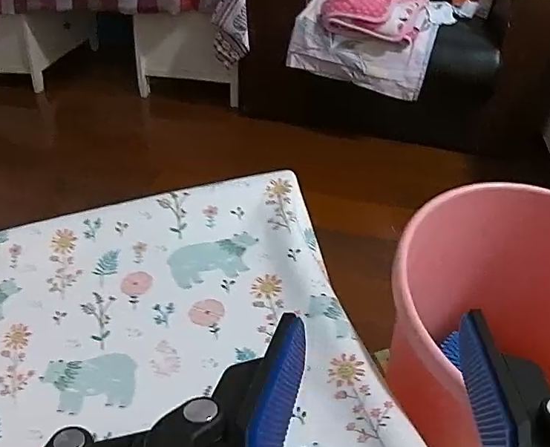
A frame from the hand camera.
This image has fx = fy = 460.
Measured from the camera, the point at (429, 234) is 309 millimeters away.
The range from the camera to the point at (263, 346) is 272 millimeters.
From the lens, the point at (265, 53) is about 1247 millimeters away.
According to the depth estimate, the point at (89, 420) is 232 millimeters from the camera.
